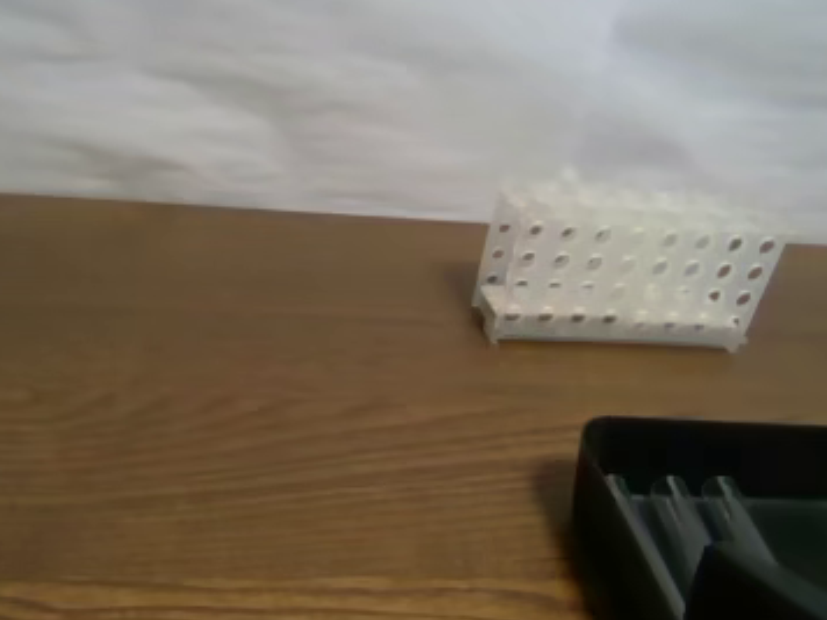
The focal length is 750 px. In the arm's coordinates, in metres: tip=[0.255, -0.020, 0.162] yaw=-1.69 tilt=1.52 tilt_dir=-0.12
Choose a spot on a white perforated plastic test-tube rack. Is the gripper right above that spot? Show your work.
White perforated plastic test-tube rack: at (635, 265)
Where the gripper would land: below the picture
Offset right in the picture: about 0.203 m
Offset up in the picture: about 0.369 m
Picture right, in the arm's axes = (cos(yaw), sin(yaw)) = (cos(-1.69), sin(-1.69)) = (-0.119, -0.993)
Picture up, in the arm's axes = (-sin(yaw), cos(yaw)) = (0.993, -0.119)
Move = offset right * picture right + offset up * picture up = 0.203 * (-0.119, -0.993) + 0.369 * (0.993, -0.119) = (0.342, -0.245) m
Goal = tip + move = (0.255, -0.020) + (0.342, -0.245) = (0.597, -0.265) m
Distance to move = sqrt(0.342^2 + (-0.245)^2) = 0.421 m
Lined up (within 0.02 m)? 0.421 >= 0.02, so no
